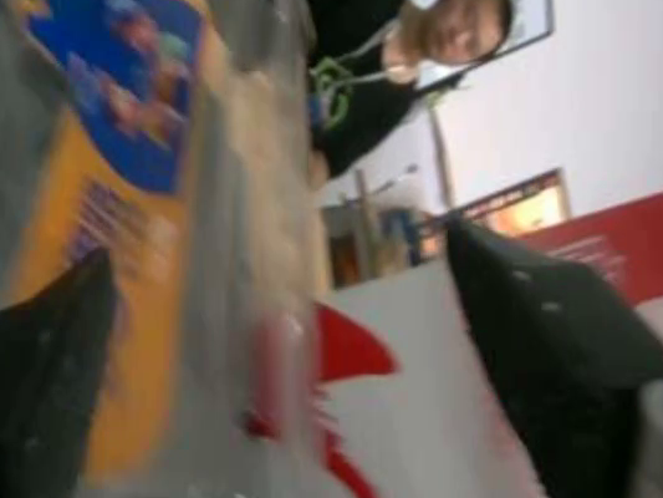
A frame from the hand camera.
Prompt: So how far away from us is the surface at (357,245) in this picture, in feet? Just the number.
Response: 5.3

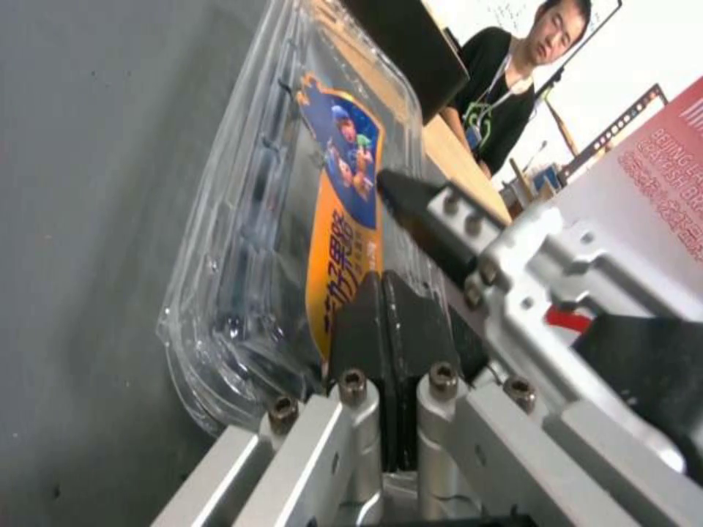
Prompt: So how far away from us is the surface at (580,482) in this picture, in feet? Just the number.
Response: 0.2

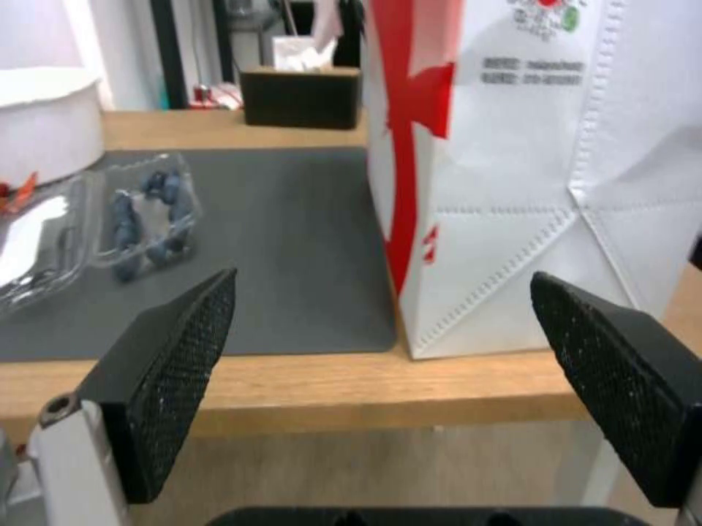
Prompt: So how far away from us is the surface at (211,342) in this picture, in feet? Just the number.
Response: 0.3

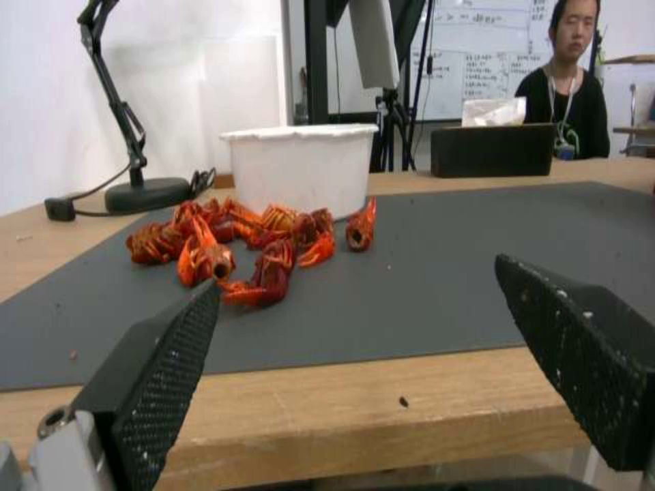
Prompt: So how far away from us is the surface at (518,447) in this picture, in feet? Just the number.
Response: 0.5

